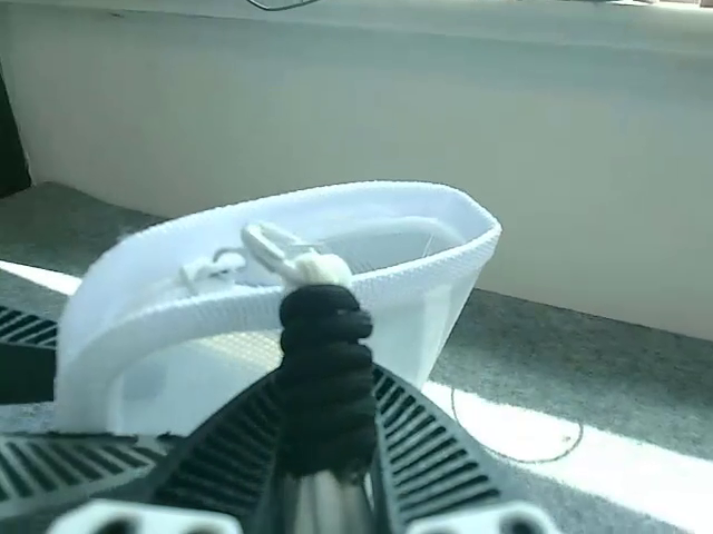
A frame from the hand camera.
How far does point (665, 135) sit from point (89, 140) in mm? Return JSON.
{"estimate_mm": 634}

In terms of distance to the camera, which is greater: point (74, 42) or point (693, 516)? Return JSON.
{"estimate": "point (74, 42)"}

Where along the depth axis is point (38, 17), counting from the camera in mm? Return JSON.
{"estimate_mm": 573}

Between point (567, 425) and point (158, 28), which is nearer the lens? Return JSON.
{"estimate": "point (567, 425)"}

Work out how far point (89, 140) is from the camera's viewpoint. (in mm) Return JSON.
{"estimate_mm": 636}

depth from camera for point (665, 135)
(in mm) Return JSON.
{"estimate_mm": 393}

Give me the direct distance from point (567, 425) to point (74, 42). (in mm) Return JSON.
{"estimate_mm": 639}

